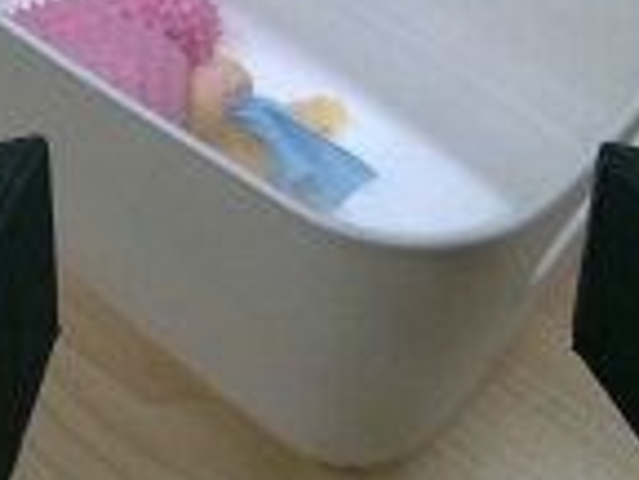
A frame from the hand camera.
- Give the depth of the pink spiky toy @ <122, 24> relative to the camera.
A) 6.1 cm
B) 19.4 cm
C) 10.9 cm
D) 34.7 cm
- D
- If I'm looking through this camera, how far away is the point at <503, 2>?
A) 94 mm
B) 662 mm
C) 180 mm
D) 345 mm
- D
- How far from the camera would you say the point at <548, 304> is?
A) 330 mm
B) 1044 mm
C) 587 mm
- A
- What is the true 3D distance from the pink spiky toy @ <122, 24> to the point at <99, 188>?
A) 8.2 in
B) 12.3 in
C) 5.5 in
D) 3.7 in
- C
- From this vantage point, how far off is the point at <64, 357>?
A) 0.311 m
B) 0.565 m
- A
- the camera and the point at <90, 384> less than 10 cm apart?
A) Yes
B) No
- B
